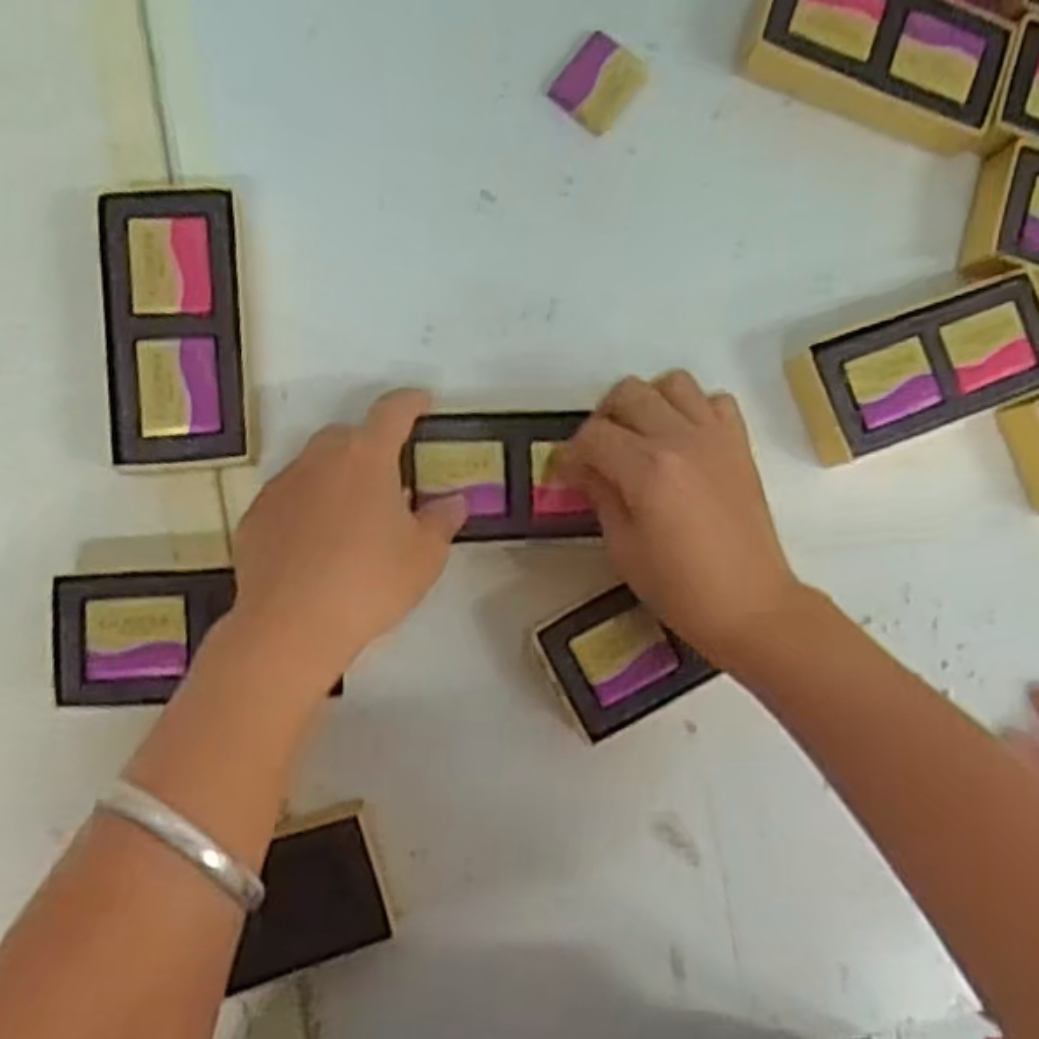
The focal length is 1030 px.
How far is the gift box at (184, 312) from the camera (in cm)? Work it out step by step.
Edges: (165, 188), (182, 468)
Actual size: about 11.7 cm
Apparent size = sqrt((182 - 165)^2 + (468 - 188)^2) = 281 px
Distance = focal length * actual size / apparent size = 1030 * 11.7 / 281 = 42.9 cm
